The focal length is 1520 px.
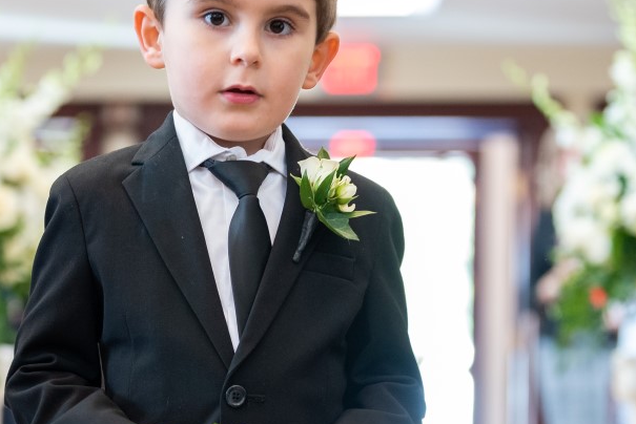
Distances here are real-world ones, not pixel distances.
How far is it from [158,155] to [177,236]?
0.10 metres

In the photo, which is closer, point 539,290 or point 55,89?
point 55,89

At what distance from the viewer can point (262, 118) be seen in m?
1.60

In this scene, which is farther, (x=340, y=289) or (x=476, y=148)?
(x=476, y=148)

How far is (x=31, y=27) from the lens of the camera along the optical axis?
31.7ft

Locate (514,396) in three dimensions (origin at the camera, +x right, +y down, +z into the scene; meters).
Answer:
(1.34, 1.26, 10.48)

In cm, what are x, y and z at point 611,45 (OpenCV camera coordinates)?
(190, -108, 1006)

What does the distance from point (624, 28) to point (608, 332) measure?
1883 millimetres

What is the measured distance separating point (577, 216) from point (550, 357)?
2445mm

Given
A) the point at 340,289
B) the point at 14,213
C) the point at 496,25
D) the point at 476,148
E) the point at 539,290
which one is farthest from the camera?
the point at 476,148

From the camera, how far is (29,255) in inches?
198

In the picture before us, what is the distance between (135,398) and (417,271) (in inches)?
423

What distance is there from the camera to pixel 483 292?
42.8 feet

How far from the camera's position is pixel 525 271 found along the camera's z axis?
10.2 metres

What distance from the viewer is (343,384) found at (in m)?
1.64

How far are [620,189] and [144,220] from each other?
11.5 feet

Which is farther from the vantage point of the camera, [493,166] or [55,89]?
[493,166]

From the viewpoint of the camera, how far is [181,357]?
1.56 m

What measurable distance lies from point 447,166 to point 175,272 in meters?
11.5

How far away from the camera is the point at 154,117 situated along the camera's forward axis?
10.2 meters

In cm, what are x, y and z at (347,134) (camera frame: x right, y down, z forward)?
(23, -60, 1198)

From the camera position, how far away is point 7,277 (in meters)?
4.96

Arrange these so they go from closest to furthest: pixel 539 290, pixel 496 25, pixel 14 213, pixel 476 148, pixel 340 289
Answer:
1. pixel 340 289
2. pixel 14 213
3. pixel 539 290
4. pixel 496 25
5. pixel 476 148
